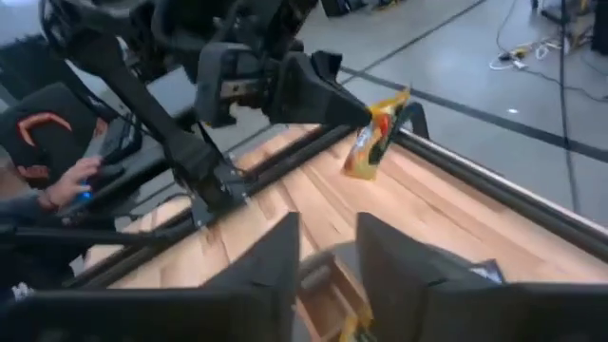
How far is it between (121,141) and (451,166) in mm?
998

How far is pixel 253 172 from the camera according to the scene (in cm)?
70.2

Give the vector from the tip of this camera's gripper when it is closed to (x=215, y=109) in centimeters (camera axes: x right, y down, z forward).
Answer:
(-6.9, -6.1, 9.9)

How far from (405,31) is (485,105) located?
182.8 cm

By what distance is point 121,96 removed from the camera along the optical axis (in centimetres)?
50.9

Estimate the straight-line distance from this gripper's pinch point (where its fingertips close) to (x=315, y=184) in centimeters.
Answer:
50.5

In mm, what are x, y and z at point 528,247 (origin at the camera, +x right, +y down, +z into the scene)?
(275, 90, 367)

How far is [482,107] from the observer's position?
1.91 meters

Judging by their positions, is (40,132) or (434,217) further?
(40,132)

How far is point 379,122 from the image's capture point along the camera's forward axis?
0.24 m

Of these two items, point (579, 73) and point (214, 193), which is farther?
point (579, 73)

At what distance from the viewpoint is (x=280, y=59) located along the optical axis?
0.847 feet

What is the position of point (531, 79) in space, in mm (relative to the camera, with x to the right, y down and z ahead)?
(1457, -592, 1923)

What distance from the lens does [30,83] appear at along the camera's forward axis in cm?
394.9

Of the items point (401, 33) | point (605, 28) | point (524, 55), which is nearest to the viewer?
point (605, 28)

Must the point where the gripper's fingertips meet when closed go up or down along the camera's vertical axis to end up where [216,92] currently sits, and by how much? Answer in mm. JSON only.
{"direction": "up", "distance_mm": 72}

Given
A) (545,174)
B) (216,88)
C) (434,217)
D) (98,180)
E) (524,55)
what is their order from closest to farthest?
1. (216,88)
2. (434,217)
3. (98,180)
4. (545,174)
5. (524,55)

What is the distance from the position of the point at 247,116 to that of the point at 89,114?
145.4 cm

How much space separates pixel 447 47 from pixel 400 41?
2.053 feet

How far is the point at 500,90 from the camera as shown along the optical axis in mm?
1962

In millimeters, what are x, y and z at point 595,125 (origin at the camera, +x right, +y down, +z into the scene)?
(1430, -229, 1481)

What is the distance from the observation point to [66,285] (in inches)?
24.90

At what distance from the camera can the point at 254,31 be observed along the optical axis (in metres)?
0.26

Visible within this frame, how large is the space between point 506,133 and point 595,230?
5.166 ft

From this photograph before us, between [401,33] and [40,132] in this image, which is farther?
[401,33]

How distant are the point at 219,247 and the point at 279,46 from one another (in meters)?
0.43

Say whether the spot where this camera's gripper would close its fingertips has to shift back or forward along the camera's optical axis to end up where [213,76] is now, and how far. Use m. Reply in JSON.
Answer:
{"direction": "forward", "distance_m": 0.092}
